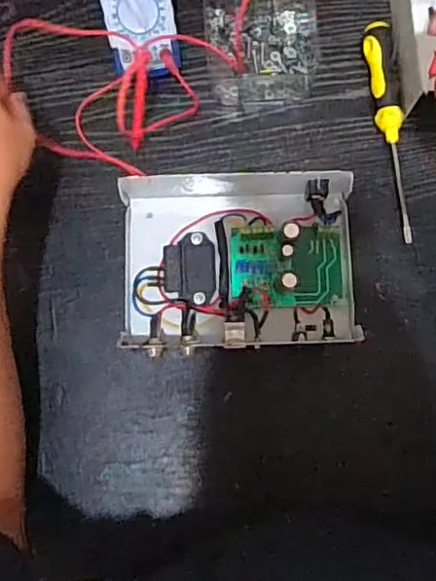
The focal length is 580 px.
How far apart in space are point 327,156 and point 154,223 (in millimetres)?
180

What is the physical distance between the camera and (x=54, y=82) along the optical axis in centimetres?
57.9

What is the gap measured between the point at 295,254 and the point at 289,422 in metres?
0.151

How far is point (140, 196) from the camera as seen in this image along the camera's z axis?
21.49 inches

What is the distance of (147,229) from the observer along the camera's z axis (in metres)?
0.543

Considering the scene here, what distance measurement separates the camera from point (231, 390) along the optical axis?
52.5 centimetres

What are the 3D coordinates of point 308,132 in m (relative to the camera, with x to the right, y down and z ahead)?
(0.088, -0.154, 0.558)

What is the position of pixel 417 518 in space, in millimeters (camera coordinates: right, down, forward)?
(164, 186, 480)

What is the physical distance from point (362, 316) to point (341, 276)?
0.141 ft

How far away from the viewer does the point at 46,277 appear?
1.797 feet

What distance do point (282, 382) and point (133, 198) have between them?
0.719 feet

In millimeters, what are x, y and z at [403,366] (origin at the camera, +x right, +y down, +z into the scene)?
(167, 68, 521)

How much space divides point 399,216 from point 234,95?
0.198 meters

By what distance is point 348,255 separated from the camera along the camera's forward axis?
1.725 feet

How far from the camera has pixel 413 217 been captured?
54.5 cm

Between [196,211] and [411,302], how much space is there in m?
0.218

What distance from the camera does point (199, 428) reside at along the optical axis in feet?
1.708

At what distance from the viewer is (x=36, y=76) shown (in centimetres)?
57.3
